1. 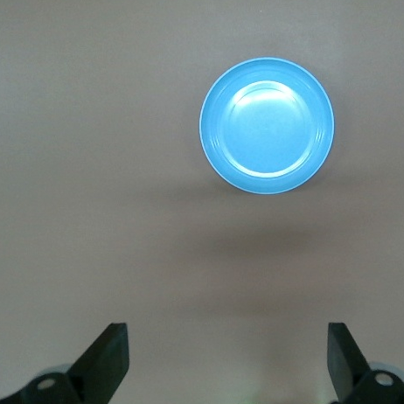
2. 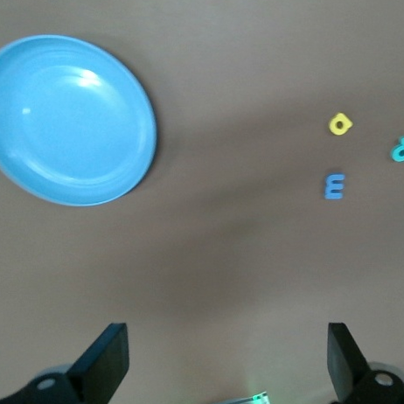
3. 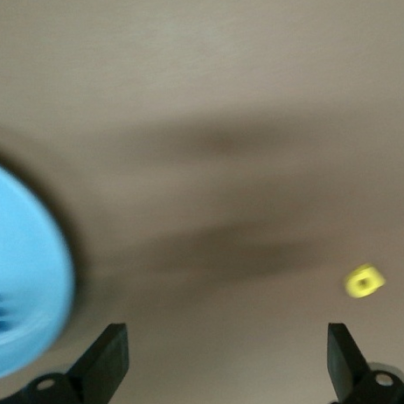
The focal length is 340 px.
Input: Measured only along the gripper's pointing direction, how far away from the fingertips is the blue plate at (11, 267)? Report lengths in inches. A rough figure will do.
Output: ~4 in
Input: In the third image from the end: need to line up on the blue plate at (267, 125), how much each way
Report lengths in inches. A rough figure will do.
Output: right 1 in / up 6 in
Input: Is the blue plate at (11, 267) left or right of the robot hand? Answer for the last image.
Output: left
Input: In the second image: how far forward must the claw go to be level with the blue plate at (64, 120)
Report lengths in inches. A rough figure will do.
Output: ~10 in
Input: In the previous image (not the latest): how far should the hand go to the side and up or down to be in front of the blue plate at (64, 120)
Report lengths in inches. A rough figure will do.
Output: left 8 in / up 6 in
